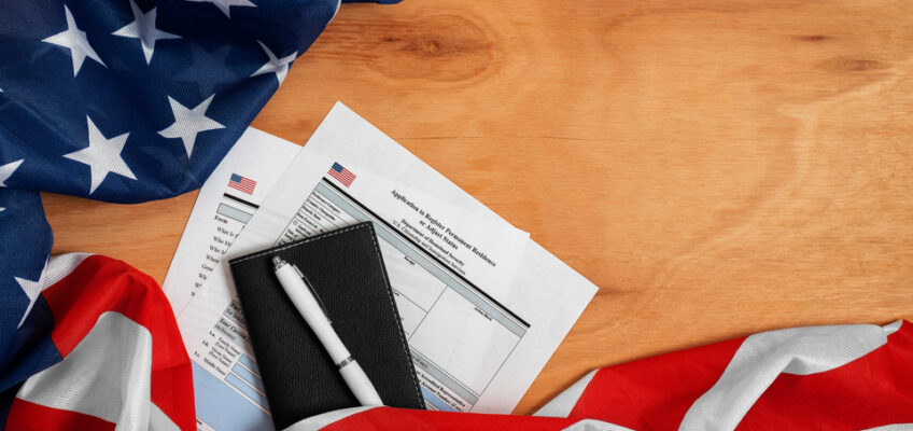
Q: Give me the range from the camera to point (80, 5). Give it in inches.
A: 15.5 inches.
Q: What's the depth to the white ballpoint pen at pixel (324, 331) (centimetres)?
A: 42.5 centimetres.
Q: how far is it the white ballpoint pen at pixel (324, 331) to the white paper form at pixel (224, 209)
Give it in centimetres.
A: 10.8 centimetres.
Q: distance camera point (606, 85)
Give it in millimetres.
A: 442 millimetres.
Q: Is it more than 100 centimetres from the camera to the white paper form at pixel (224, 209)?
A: No.
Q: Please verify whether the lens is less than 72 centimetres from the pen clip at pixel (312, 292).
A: Yes.
